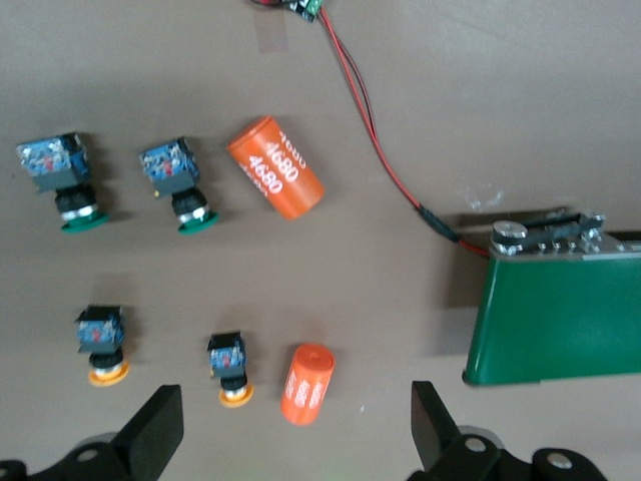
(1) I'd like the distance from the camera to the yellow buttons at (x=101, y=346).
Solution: About 38.5 cm
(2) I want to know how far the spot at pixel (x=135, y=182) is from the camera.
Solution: About 34.7 cm
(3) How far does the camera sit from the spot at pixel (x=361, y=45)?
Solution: About 31.5 cm
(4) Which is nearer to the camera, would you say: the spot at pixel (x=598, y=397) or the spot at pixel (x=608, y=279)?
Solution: The spot at pixel (x=608, y=279)
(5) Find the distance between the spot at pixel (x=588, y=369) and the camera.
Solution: About 40.7 cm
